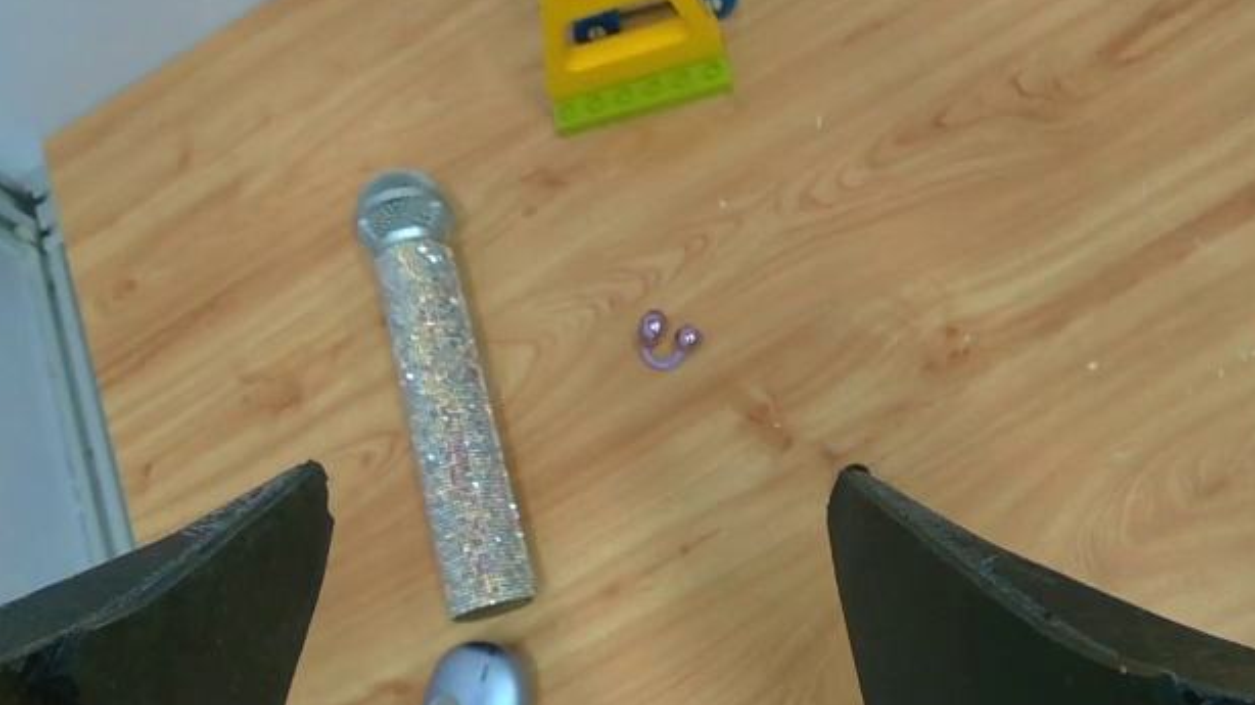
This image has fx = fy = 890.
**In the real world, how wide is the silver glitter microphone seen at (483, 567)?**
Somewhere near 3.8 centimetres.

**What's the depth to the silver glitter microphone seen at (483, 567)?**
38.2 centimetres or so.

